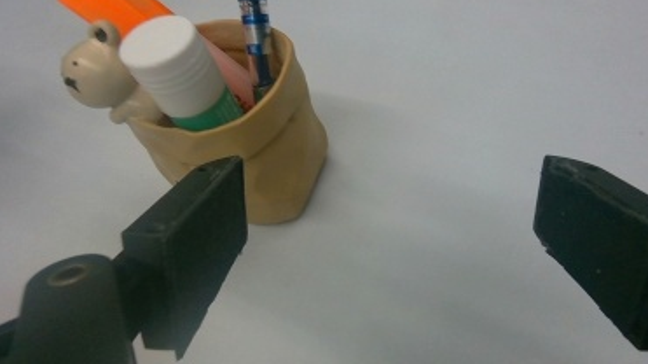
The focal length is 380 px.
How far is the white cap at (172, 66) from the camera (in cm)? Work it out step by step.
Real size ≈ 2.5 cm
Edge pixels: (144, 88), (205, 42)
Size in pixels = √((205 − 144)² + (88 − 42)²) = 76 px
Depth = focal length × real size / size in pixels = 380 × 2.5 / 76 = 12.5 cm
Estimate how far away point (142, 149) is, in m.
0.243
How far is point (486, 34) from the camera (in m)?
0.254
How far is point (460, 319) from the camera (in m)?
0.156
